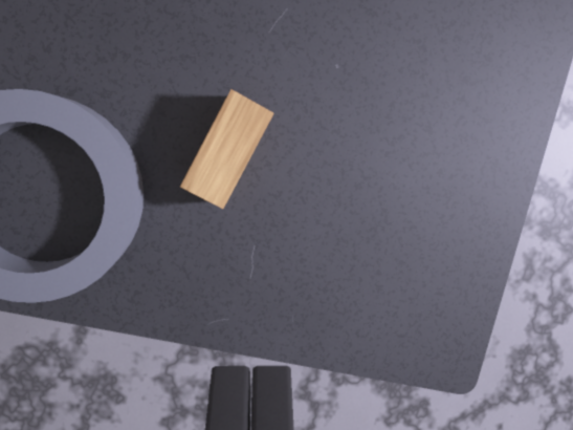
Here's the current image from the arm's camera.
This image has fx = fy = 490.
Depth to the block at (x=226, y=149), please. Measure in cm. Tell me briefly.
That's 23.9 cm.
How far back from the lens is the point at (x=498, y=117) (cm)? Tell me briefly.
29.0 cm from the camera.
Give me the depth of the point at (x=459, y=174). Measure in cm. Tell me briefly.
Approximately 29.2 cm.
